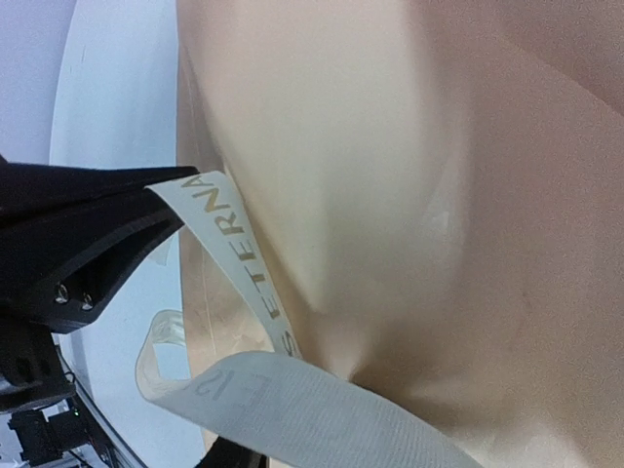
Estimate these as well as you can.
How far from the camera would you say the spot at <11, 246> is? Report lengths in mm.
69
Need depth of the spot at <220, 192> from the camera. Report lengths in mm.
111
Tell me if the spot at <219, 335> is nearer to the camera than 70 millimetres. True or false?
false
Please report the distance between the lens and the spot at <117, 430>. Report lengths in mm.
362
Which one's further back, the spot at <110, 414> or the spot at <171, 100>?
spot at <110, 414>
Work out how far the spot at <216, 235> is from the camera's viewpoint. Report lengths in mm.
102
